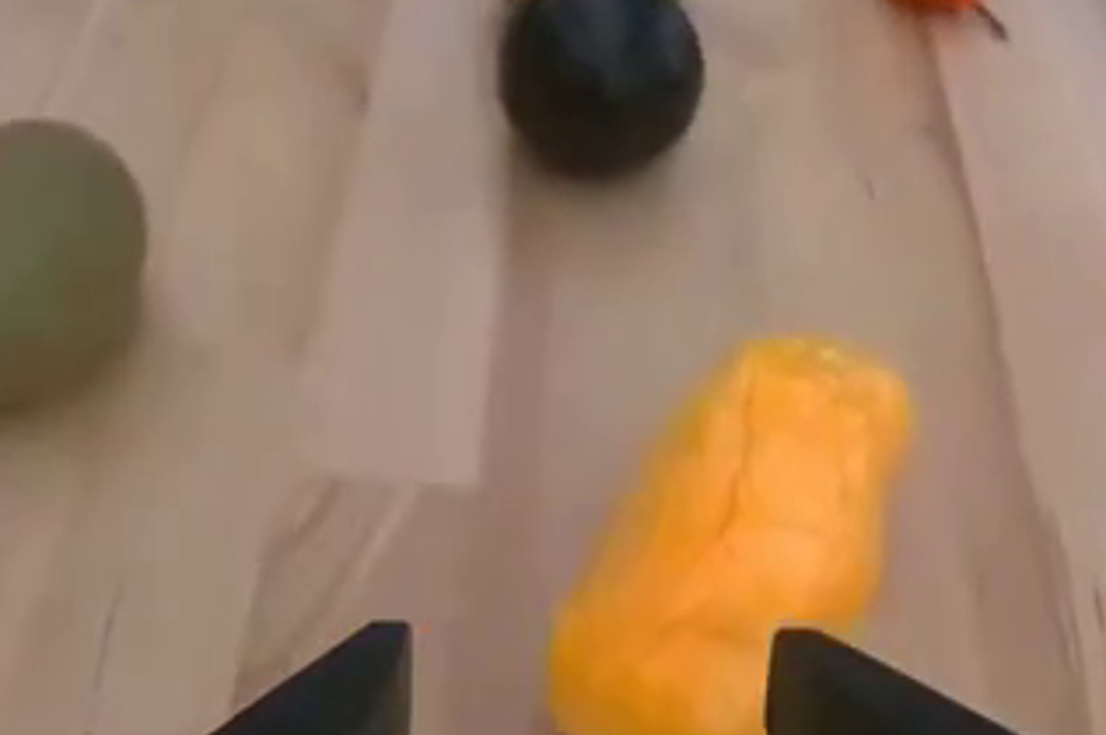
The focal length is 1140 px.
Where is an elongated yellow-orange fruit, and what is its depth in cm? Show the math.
Pixel: (743, 551)
Edge pixels: (623, 493), (847, 625)
Span in pixels = √((847 − 623)² + (625 − 493)²) = 260 px
Physical span ≈ 4.8 cm
Depth = focal length × physical span / span in pixels = 1140 × 4.8 / 260 = 21.0 cm
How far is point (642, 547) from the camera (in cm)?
21.0
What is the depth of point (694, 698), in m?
0.20
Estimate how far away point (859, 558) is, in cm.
21.9
